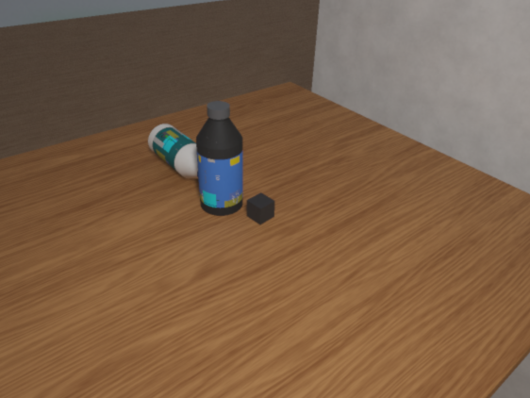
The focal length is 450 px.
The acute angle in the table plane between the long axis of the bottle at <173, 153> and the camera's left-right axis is 51°.
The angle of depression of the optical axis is 35°.
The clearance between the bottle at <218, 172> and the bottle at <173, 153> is 0.3 in.
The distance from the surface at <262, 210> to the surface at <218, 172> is 3.2 in.
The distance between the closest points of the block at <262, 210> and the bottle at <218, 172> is 0.7 in.
